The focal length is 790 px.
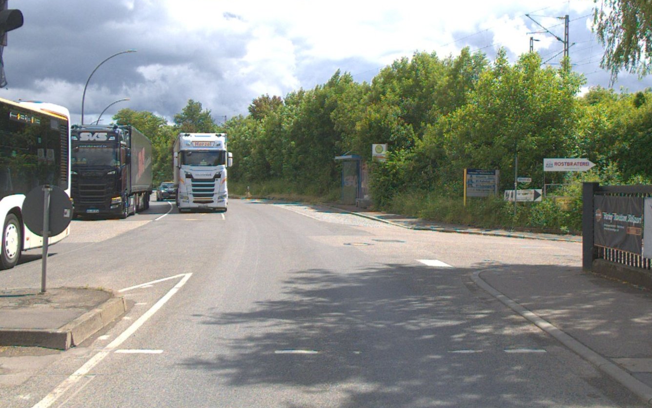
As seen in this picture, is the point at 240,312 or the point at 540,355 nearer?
the point at 540,355

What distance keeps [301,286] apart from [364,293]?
108cm

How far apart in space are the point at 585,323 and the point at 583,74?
1054 inches

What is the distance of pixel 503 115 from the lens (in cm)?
3269

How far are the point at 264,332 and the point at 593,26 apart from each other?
12.8 m

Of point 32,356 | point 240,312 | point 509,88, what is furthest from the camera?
point 509,88

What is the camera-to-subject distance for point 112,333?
312 inches

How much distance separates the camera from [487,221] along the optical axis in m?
30.3

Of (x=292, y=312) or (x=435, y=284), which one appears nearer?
(x=292, y=312)

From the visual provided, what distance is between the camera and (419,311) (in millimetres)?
9257

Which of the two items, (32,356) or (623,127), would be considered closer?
(32,356)

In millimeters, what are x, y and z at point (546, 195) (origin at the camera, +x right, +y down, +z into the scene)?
(8297, -293, 29572)

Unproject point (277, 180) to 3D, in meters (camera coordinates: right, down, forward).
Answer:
(-4.52, -2.12, 74.36)

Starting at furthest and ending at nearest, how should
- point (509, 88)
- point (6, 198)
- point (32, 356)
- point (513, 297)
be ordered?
point (509, 88)
point (6, 198)
point (513, 297)
point (32, 356)

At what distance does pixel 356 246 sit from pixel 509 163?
1415 cm

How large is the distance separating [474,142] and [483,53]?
5816 mm

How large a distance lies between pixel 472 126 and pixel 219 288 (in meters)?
22.7

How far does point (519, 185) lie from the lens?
31.8 meters

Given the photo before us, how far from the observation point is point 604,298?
9.90 metres

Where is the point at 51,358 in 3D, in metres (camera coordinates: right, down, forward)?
(-2.30, 1.23, 6.69)

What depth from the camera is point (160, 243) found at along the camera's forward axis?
20.2 meters

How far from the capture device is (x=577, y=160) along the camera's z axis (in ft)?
96.4

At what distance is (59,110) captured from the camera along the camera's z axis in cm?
1640
